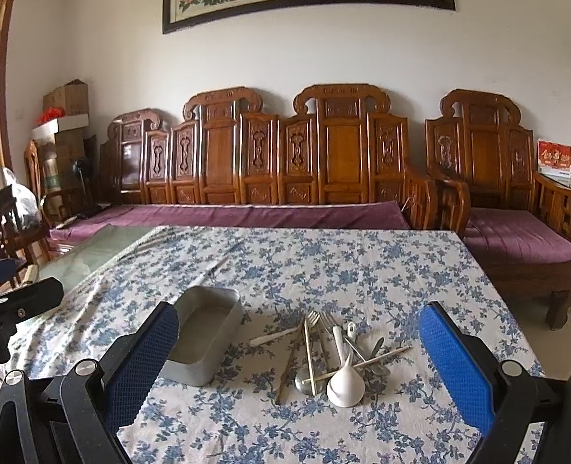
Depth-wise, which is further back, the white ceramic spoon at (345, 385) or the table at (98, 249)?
the table

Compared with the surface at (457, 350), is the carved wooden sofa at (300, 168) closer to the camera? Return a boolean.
false

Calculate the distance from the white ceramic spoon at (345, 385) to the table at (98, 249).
93.7 centimetres

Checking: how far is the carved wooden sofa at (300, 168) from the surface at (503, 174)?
115.1 centimetres

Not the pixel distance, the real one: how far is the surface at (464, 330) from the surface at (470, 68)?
150.5 centimetres

